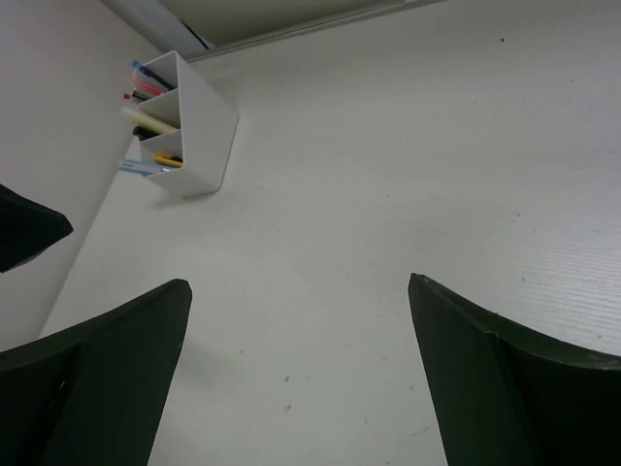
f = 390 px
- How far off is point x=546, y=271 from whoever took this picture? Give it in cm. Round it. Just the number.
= 31
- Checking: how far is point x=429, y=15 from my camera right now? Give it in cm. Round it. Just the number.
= 48
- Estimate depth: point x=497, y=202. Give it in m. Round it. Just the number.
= 0.35
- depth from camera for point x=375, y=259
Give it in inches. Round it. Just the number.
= 15
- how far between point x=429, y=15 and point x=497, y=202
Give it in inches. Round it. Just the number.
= 11
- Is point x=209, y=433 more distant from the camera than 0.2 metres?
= Yes
